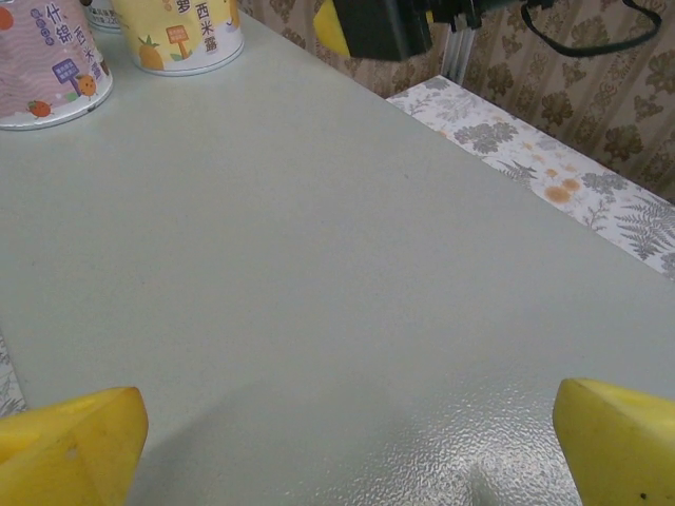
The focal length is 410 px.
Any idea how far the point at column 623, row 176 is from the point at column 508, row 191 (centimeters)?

75.6 cm

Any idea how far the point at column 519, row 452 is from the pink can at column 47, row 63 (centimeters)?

26.6 cm

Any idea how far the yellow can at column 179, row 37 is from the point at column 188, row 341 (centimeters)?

18.6 cm

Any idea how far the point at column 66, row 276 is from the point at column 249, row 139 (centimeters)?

10.6 cm

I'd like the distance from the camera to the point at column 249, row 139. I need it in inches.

8.4 in

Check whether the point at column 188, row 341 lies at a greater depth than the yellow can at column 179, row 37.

nope

